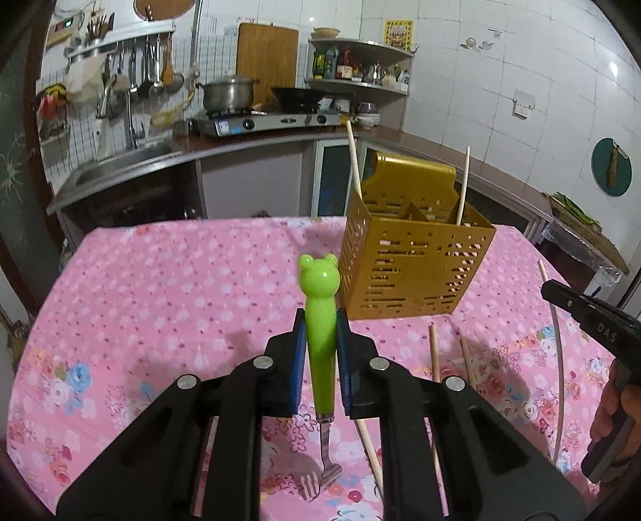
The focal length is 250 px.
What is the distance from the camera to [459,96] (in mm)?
1199

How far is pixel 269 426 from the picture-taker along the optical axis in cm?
17.0

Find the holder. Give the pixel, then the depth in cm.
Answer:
[413, 273], 23.9 cm

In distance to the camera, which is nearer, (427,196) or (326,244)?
(427,196)

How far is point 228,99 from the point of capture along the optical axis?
88.8 centimetres

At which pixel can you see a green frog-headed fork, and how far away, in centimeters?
[319,297], 10.6 centimeters

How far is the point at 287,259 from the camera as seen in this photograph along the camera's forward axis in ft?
1.125

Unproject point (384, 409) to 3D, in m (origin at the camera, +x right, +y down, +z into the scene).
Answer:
(0.018, 0.044, 0.059)

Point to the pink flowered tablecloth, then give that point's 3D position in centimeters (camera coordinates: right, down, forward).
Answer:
(160, 289), at (-20.4, 4.3, 26.9)

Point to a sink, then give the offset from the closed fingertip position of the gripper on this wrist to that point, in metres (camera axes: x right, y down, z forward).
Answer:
(120,160), offset (-0.846, -0.436, 0.607)

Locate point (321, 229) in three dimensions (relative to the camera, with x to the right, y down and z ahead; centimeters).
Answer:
(0.2, -4.4, 40.7)

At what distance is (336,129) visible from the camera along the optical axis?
4.058 ft

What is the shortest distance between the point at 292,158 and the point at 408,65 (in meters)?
1.201

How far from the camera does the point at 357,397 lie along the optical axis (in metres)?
0.065

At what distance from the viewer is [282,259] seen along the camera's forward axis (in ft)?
1.122

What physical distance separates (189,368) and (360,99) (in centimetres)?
204.8

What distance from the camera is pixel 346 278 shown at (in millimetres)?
278

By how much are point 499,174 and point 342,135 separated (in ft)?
3.070

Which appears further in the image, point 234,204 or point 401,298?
point 234,204

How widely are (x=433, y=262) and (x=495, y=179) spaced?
1096 millimetres

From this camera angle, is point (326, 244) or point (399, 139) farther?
point (399, 139)
